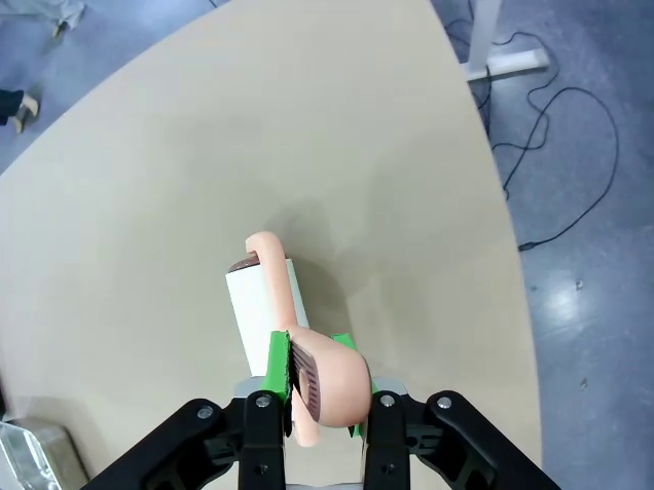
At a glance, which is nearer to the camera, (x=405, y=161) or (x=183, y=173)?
(x=405, y=161)

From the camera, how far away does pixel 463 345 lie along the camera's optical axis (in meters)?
0.225

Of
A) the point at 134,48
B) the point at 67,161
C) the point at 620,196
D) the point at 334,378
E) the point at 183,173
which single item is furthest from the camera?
the point at 134,48

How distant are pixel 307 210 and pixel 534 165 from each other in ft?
3.099

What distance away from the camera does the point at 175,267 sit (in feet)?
0.948

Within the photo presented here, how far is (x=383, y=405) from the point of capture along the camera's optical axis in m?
0.100

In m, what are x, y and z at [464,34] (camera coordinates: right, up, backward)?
(0.421, 0.650, -0.967)

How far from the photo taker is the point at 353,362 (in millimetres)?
113

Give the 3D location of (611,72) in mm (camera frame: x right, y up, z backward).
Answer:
(892, 548, -833)

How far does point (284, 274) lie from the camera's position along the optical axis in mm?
191

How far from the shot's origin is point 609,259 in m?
0.887

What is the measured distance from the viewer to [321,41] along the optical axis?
0.240m

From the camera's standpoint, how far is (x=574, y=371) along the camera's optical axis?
931 mm

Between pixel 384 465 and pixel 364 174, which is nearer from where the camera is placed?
pixel 384 465

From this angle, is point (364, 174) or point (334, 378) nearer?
point (334, 378)

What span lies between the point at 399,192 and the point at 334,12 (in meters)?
0.142

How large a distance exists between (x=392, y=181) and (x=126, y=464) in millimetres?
209

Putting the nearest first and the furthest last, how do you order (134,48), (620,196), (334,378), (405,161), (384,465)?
(384,465) < (334,378) < (405,161) < (620,196) < (134,48)

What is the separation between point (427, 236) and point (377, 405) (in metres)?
0.147

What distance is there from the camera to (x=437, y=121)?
222mm

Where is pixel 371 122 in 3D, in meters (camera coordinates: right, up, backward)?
(0.029, 0.080, -0.234)

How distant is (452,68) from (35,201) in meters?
0.467

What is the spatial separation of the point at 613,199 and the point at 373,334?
105.2cm
